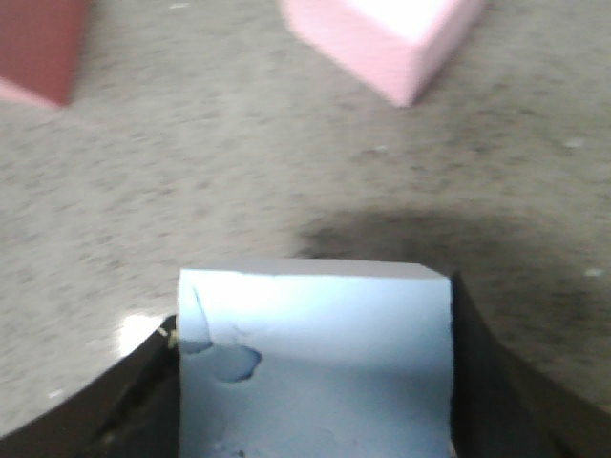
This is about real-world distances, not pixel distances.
- How far is point (359, 163) located from point (403, 72)?
- 46 mm
- I'm trying to figure out if point (403, 72) or point (21, 163) is closer to the camera. Which?
- point (403, 72)
- Range to point (359, 163)?
- 202 mm
- Please tell me the depth of point (68, 132) as seen from the camera.
- 221 mm
- Is point (275, 134) out past 500 mm from the camera? True or false?
- false
- Is it more than 500 mm from the camera to point (100, 238)? True or false?
- false
- Estimate the camera's range to point (338, 52).
- 197 mm
